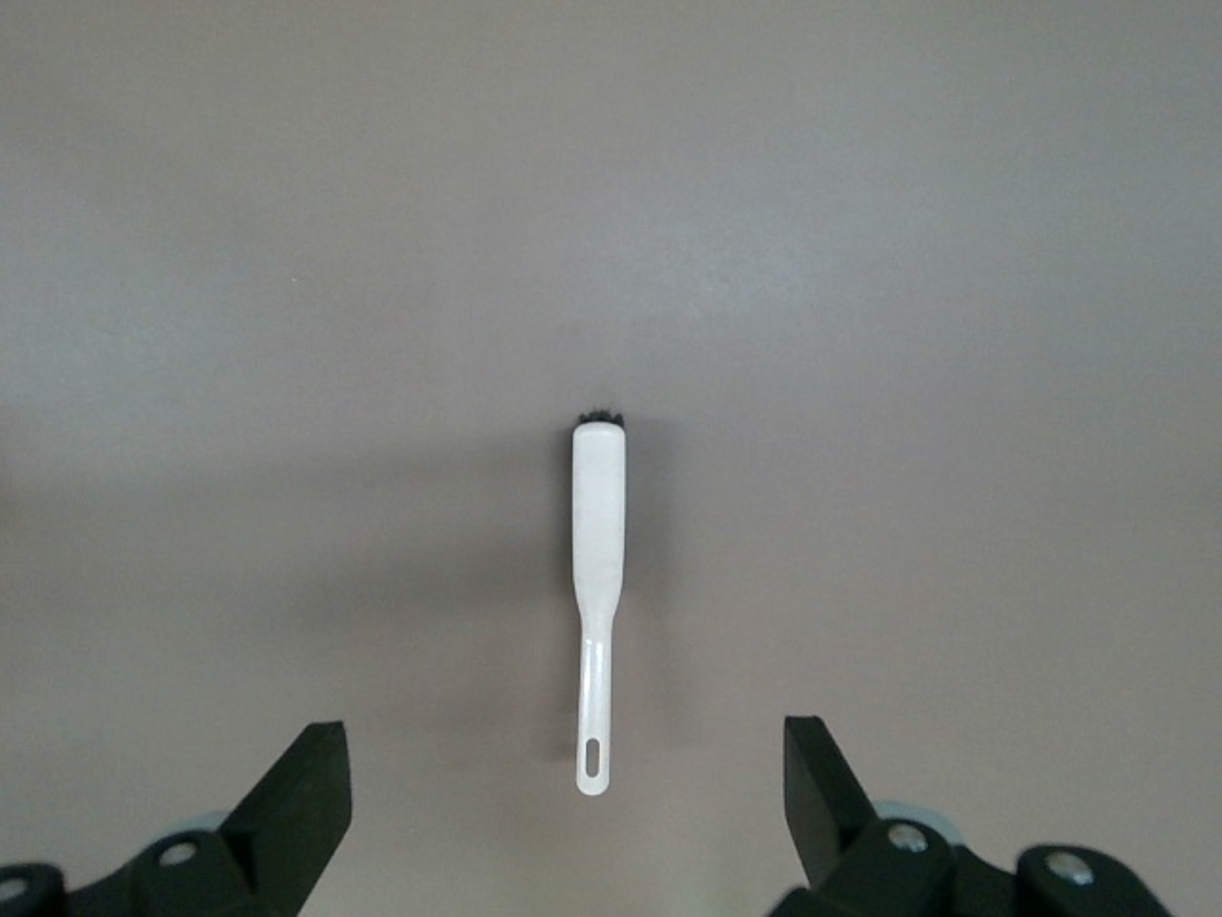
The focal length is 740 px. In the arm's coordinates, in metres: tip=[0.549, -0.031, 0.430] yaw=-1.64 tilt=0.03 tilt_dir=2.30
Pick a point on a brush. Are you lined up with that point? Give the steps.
Brush: at (596, 518)
Spot straight below the gripper: (608, 470)
Offset right in the image ≈ -0.009 m
Offset up in the image ≈ -0.037 m
Image right, in the arm's axes = (cos(yaw), sin(yaw)) = (cos(-1.64), sin(-1.64)) = (-0.069, -0.998)
Image up, in the arm's axes = (-sin(yaw), cos(yaw)) = (0.998, -0.069)
Move = offset right × image right + offset up × image up = -0.009 × (-0.069, -0.998) + (-0.037) × (0.998, -0.069) = (-0.036, 0.012) m
New position = tip + move = (0.549, -0.031) + (-0.036, 0.012) = (0.513, -0.019) m
Length of the move = √((-0.036)² + 0.012²) = 0.038 m
Lined up (within 0.02 m)? 0.038 ≥ 0.02, so no
